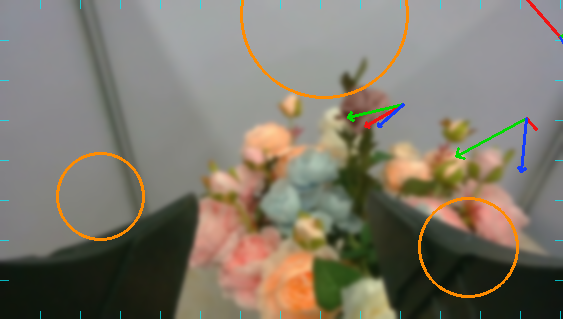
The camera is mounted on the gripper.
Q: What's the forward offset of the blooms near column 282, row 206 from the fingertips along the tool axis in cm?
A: about 7.2 cm
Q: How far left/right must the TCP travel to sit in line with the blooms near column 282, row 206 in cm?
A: 0.4 cm to the left
